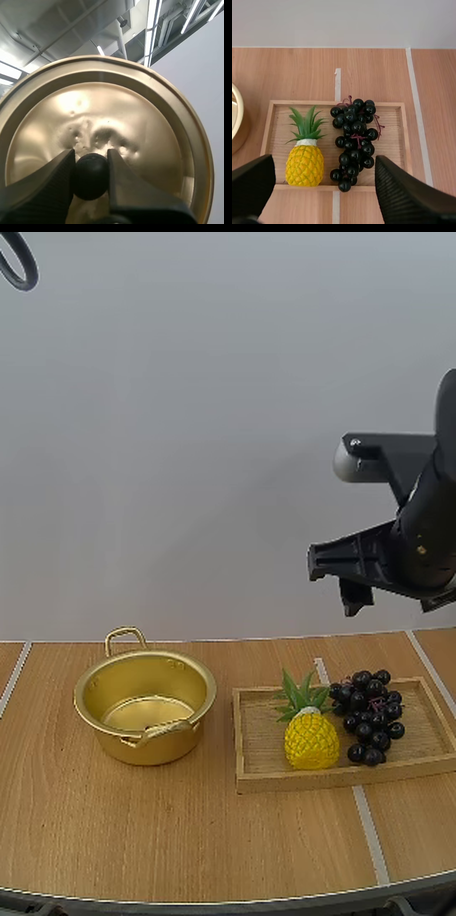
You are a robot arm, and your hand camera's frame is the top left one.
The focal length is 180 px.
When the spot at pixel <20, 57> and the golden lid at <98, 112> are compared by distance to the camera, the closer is the golden lid at <98, 112>.
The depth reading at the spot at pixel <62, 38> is 212 centimetres.
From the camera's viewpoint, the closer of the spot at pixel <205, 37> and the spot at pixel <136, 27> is the spot at pixel <205, 37>.
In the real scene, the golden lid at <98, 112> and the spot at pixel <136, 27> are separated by 304 centimetres, point to point.
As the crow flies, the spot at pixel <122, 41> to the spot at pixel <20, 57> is 159 centimetres.
